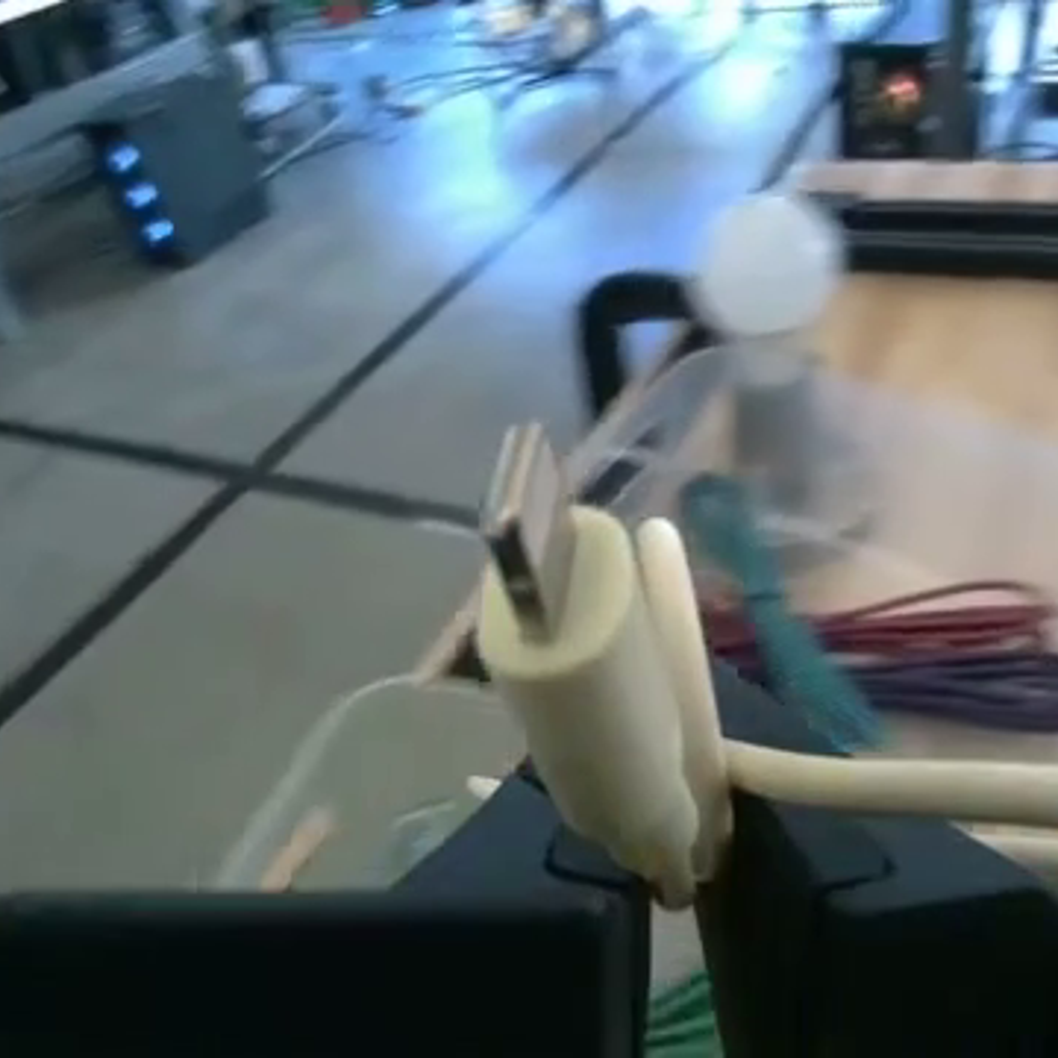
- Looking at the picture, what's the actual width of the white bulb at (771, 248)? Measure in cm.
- It's about 5.5 cm across.
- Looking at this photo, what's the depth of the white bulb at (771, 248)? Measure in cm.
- About 36.7 cm.
